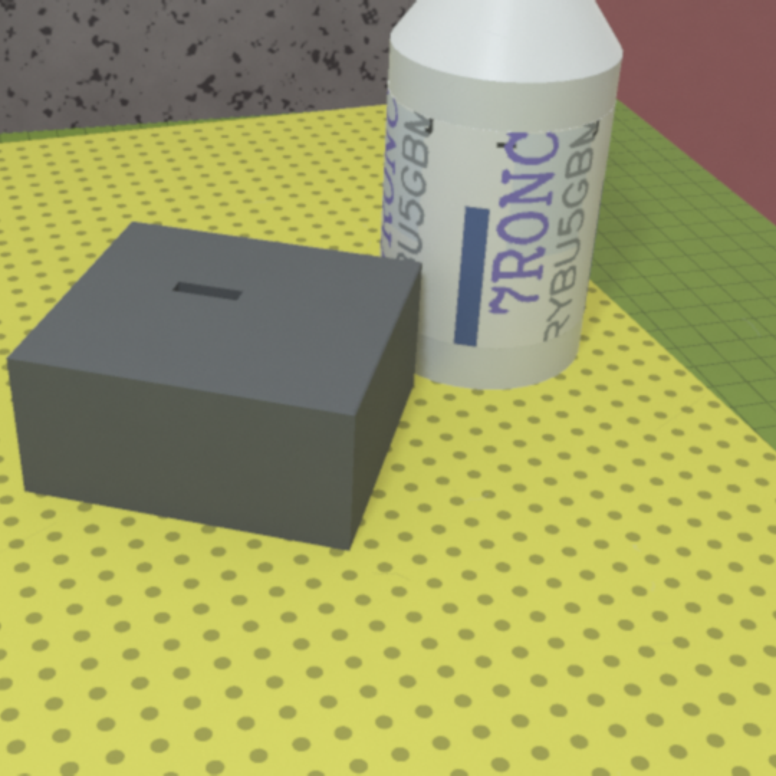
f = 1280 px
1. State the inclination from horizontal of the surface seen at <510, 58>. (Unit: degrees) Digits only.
54
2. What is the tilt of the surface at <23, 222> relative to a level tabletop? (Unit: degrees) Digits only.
0
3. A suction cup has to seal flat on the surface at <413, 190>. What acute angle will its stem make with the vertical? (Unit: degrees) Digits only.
90
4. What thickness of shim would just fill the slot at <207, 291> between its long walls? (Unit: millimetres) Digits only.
6
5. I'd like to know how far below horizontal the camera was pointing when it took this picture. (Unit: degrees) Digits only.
33
